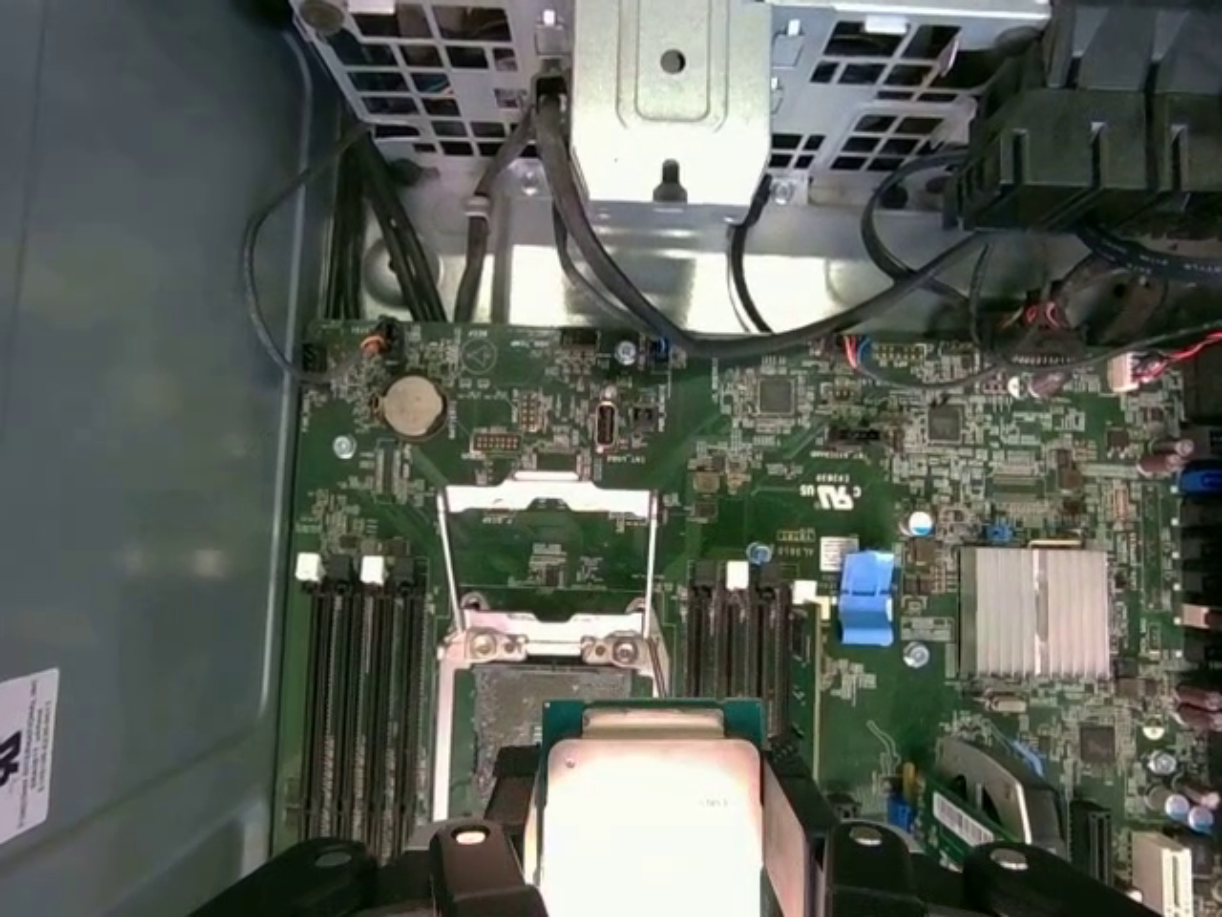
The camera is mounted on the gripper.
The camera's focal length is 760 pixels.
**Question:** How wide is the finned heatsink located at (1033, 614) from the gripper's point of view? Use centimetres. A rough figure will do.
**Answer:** 5 cm.

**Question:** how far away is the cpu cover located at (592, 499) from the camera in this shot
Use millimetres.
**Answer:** 256 mm.

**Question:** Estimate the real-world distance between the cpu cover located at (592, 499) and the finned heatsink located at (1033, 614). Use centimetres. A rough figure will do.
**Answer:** 15 cm.

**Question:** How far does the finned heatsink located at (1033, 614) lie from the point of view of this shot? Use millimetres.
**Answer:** 242 mm.

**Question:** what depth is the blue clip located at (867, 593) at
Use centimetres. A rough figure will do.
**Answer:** 25 cm.

